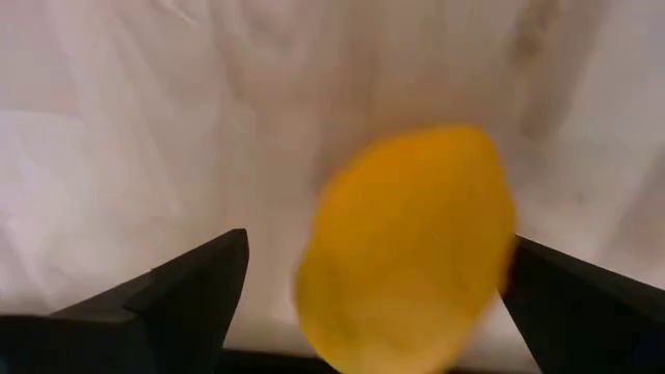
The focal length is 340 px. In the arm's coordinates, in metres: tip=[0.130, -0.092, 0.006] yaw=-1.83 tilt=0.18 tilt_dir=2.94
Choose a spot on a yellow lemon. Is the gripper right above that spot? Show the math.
Yellow lemon: pixel (404, 249)
Where the gripper would land: (366, 248)
Offset right in the picture ~ 0.006 m
Offset up in the picture ~ 0.019 m
Picture right, in the arm's axes = (cos(yaw), sin(yaw)) = (cos(-1.83), sin(-1.83)) = (-0.256, -0.967)
Picture up, in the arm's axes = (-sin(yaw), cos(yaw)) = (0.967, -0.256)
Move = offset right * picture right + offset up * picture up = 0.006 * (-0.256, -0.967) + 0.019 * (0.967, -0.256) = (0.017, -0.011) m
New position = tip + move = (0.130, -0.092) + (0.017, -0.011) = (0.147, -0.103) m
Distance to move = sqrt(0.017**2 + (-0.011)**2) = 0.02025 m
Lined up (within 0.02 m)? 0.02025 >= 0.02, so no
